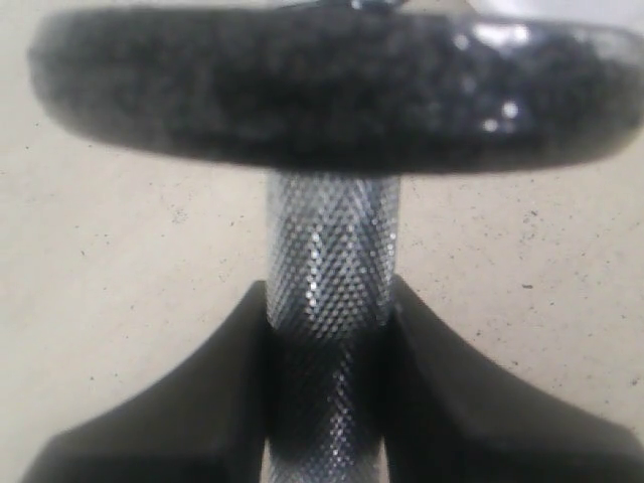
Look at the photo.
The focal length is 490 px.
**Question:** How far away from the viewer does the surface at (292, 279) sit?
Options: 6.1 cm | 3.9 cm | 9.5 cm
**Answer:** 9.5 cm

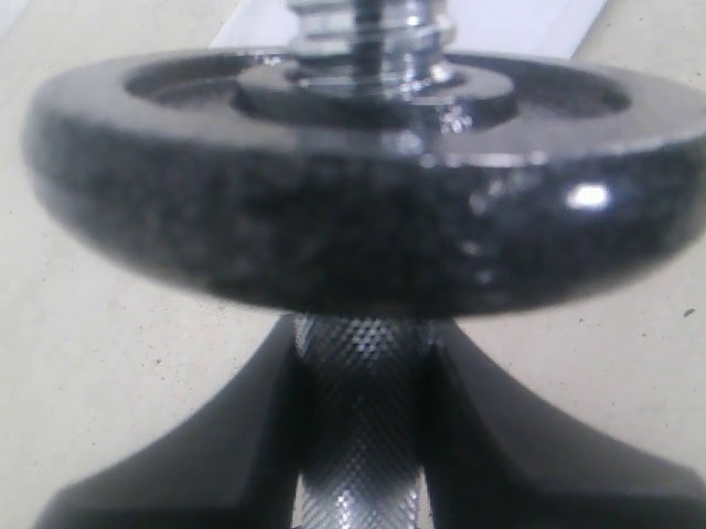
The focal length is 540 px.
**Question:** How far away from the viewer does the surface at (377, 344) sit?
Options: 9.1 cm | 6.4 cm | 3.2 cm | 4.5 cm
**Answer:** 9.1 cm

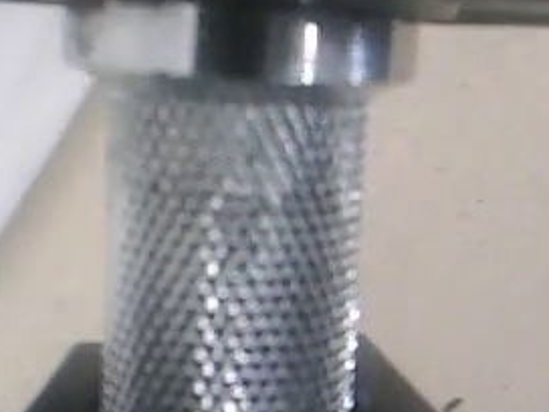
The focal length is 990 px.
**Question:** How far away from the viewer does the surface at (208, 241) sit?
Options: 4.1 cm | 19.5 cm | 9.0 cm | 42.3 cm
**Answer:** 9.0 cm

